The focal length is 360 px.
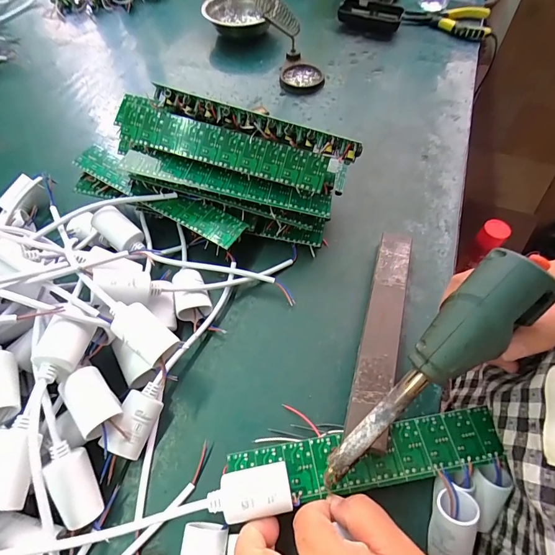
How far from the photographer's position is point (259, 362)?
320 millimetres

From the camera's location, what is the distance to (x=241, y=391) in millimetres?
305

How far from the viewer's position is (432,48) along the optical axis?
542 millimetres

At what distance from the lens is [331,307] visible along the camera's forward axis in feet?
1.138

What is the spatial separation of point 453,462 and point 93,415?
256mm

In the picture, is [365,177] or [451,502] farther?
[365,177]

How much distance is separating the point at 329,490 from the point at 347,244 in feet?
0.754

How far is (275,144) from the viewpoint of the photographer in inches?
13.52

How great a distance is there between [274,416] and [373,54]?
1.761ft

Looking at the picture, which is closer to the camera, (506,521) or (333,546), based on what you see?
(333,546)

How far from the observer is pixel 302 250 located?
0.380 meters

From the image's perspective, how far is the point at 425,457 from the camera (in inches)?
10.27

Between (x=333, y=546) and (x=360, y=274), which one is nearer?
(x=333, y=546)

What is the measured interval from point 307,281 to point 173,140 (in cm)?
19.2

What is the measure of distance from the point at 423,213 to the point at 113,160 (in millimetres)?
343

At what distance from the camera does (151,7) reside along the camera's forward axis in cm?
68.5

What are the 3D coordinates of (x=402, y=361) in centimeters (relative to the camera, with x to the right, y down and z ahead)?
(10.8, 7.3, 31.1)

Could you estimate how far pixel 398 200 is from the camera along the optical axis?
1.354ft

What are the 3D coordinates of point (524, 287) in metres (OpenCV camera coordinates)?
(0.135, 0.005, 0.197)

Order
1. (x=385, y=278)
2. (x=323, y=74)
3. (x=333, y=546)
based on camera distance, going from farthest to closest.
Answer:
(x=323, y=74) → (x=385, y=278) → (x=333, y=546)

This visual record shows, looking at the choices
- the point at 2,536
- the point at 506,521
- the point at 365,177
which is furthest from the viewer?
the point at 365,177

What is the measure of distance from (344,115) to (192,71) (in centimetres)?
25.4

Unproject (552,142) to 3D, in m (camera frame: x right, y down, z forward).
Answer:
(0.652, -0.320, 0.850)
